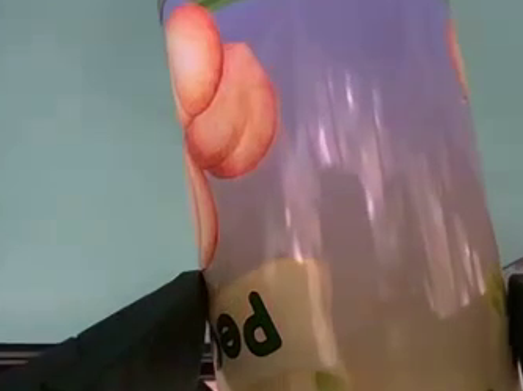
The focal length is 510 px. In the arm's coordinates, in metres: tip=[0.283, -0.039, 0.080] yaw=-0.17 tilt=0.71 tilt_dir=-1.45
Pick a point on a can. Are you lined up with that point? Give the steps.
Can: pixel (373, 388)
Spot straight below the gripper: (277, 33)
Error right in the picture ~ -0.006 m (as if seen from straight overhead; perspective puts the point's pixel right of the landing spot)
Error up in the picture ~ 0.017 m (as if seen from straight overhead; perspective puts the point's pixel below the landing spot)
Picture right, in the arm's axes = (cos(yaw), sin(yaw)) = (cos(-0.17), sin(-0.17)) = (0.986, -0.169)
Picture up, in the arm's axes = (-sin(yaw), cos(yaw)) = (0.169, 0.986)
Move = error right * picture right + error up * picture up = -0.006 * (0.986, -0.169) + 0.017 * (0.169, 0.986) = (-0.003, 0.018) m
Goal = tip + move = (0.283, -0.039) + (-0.003, 0.018) = (0.280, -0.021) m
Length of the move = sqrt((-0.003)**2 + 0.018**2) = 0.018 m
Lined up (within 0.02 m)? 0.018 < 0.02, so yes
